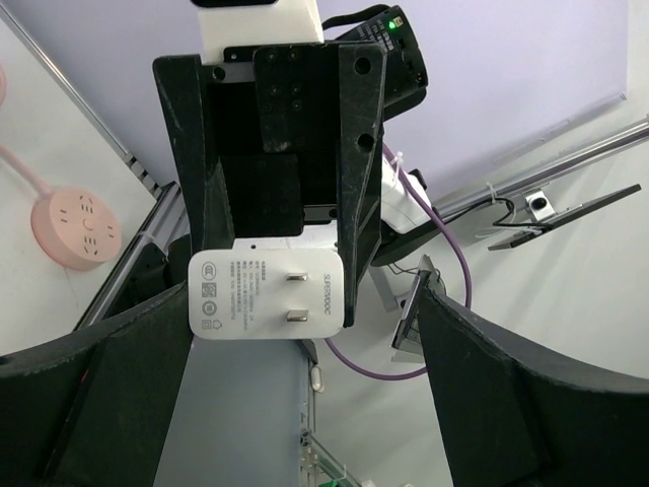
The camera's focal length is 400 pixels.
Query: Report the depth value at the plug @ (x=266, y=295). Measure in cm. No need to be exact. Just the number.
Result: 14
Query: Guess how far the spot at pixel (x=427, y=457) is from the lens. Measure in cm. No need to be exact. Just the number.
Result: 146
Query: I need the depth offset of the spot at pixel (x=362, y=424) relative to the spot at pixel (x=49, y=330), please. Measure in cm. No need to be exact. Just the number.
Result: 92
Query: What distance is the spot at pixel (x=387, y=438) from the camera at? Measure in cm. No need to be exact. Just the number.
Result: 138
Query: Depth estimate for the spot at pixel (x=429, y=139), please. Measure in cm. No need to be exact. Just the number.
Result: 75
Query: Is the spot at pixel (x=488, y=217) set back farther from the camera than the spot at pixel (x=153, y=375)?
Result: Yes
